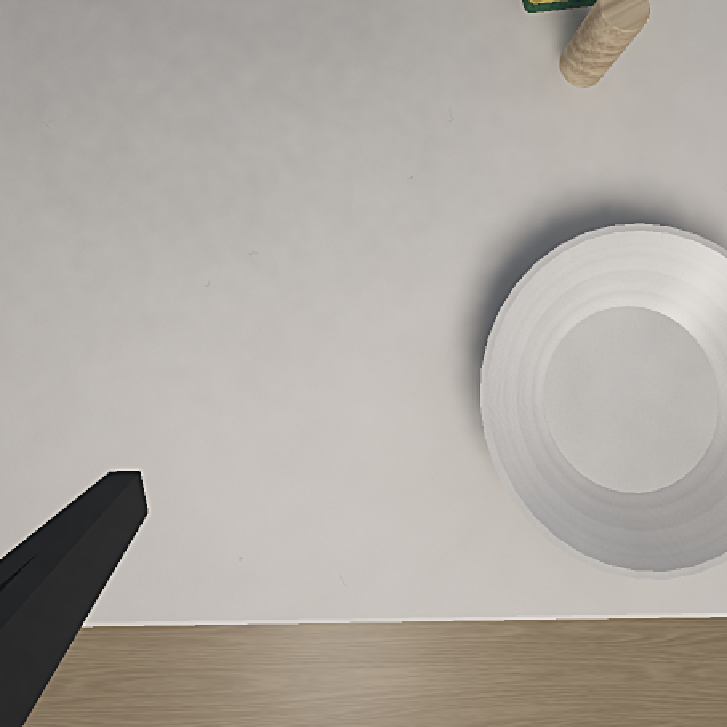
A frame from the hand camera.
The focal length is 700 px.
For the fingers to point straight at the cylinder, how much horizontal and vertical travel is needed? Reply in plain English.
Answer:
4.8 cm to the right and 6.4 cm up in the gripper's frame.
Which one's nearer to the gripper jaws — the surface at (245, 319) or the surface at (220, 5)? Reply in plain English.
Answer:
That would be the surface at (245, 319).
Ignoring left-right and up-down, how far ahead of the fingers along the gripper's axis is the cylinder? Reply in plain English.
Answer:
The cylinder: 22.0 cm.
